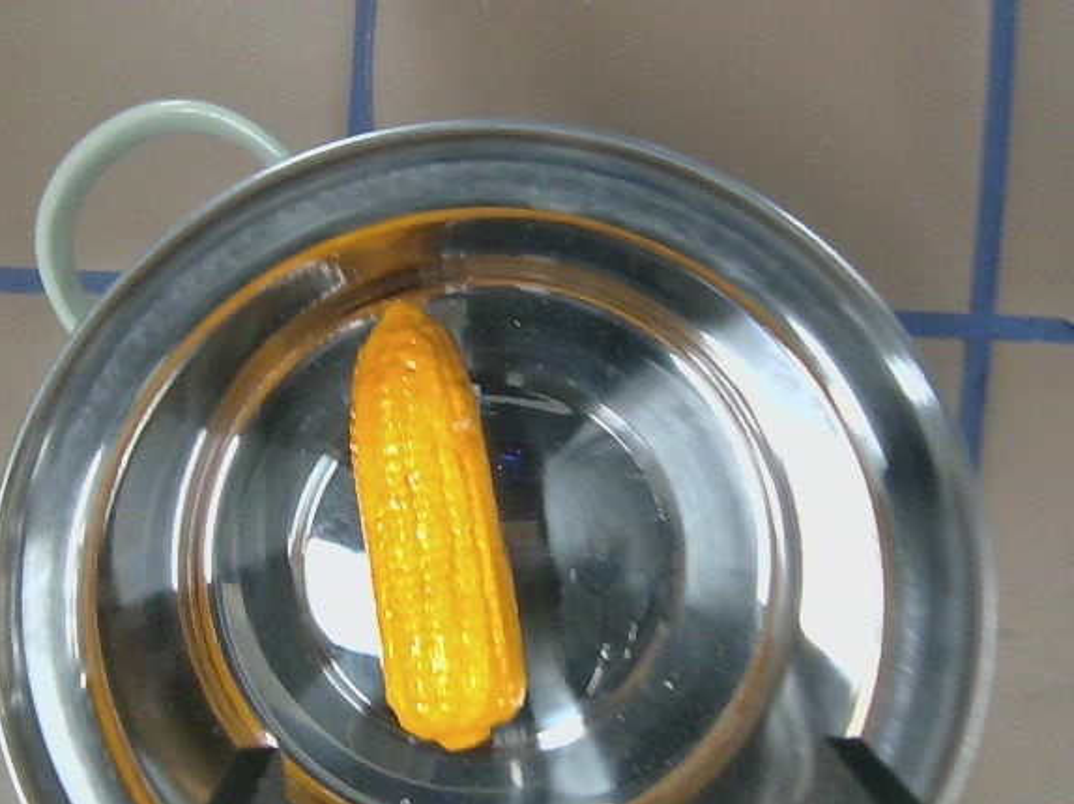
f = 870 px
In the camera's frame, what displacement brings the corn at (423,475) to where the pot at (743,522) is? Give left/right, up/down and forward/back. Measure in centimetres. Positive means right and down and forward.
[+10.4, +1.6, +2.5]
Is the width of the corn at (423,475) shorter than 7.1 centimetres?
yes
